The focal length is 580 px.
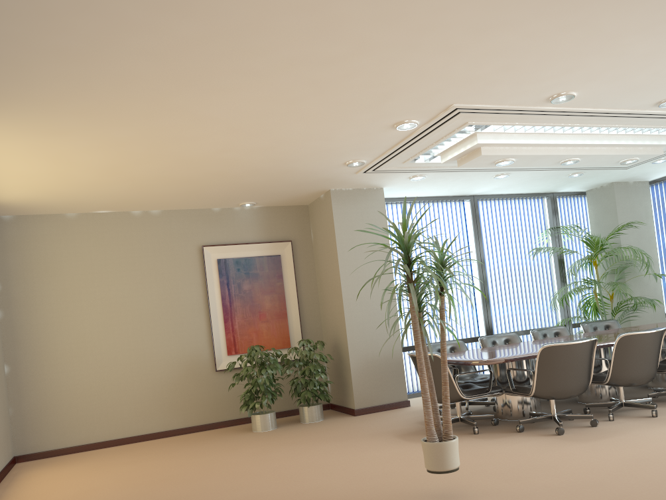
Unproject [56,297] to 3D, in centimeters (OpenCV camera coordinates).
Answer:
(-351, 61, 739)

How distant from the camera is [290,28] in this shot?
365 centimetres

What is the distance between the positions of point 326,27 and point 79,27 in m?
1.39

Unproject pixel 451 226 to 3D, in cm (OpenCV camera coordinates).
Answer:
(189, -37, 945)

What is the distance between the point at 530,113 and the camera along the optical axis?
5698 millimetres

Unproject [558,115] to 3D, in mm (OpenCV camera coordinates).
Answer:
(2210, -1307, 5882)

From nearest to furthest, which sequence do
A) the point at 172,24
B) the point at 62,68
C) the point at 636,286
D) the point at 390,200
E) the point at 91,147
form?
1. the point at 172,24
2. the point at 62,68
3. the point at 91,147
4. the point at 390,200
5. the point at 636,286

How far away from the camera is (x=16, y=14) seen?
317 centimetres

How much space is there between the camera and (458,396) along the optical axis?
575 centimetres

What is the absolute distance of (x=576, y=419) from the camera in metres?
5.86

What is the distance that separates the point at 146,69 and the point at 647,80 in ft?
13.6

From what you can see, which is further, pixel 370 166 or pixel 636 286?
pixel 636 286

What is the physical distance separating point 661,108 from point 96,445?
7530 mm

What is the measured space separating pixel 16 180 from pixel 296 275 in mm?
3843

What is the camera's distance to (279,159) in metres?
6.31

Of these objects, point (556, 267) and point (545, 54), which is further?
point (556, 267)

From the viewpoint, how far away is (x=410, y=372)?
28.9 ft

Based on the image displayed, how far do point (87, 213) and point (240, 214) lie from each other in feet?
6.59

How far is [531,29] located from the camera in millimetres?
4020

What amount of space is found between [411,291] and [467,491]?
1506mm

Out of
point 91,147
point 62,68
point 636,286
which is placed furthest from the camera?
point 636,286

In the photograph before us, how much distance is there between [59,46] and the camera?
353cm

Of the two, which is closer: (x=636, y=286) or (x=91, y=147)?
(x=91, y=147)
